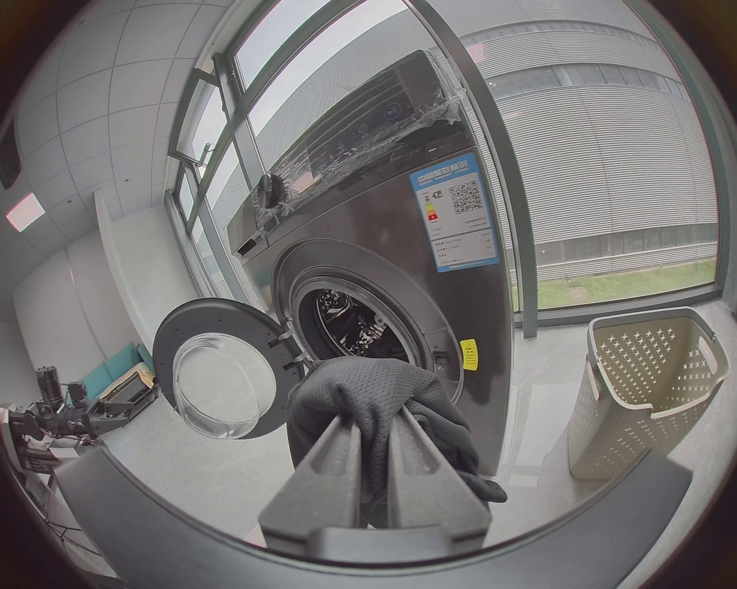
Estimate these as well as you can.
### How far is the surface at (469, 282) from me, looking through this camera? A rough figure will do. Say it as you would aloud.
twenty centimetres

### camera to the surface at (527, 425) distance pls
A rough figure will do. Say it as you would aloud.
forty-four centimetres

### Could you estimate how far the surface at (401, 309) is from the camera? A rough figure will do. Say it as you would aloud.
twenty-eight centimetres

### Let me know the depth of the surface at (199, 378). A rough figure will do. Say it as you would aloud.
forty-one centimetres

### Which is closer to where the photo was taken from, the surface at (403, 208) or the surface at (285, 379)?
the surface at (403, 208)

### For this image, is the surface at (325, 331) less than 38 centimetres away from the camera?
no

